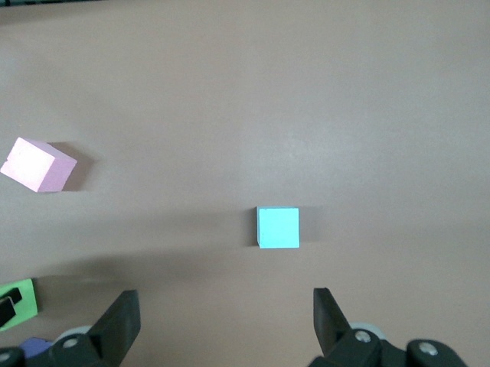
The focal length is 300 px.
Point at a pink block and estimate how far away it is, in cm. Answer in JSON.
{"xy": [36, 164], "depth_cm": 43.9}
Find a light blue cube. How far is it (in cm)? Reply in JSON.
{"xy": [278, 223], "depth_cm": 43.8}
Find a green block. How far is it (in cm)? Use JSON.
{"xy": [26, 307], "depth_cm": 47.1}
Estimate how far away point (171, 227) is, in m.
0.499
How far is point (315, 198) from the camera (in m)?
0.499
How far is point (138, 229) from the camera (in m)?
0.499
